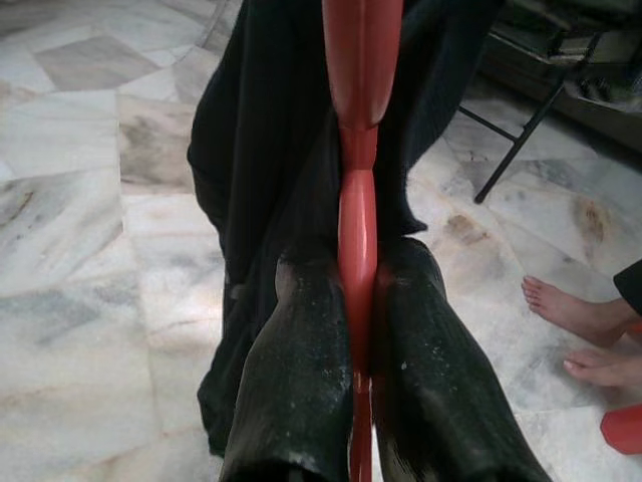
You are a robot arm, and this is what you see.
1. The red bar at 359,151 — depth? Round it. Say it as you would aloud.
three inches
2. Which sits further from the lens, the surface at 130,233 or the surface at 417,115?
the surface at 130,233
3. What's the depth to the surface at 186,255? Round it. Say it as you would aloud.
thirty-five inches
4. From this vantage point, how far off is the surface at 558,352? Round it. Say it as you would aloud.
thirty-six inches
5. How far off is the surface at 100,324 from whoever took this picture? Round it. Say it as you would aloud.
thirty-one inches
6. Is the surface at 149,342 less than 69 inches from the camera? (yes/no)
yes
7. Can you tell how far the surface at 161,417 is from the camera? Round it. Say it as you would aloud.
twenty-eight inches
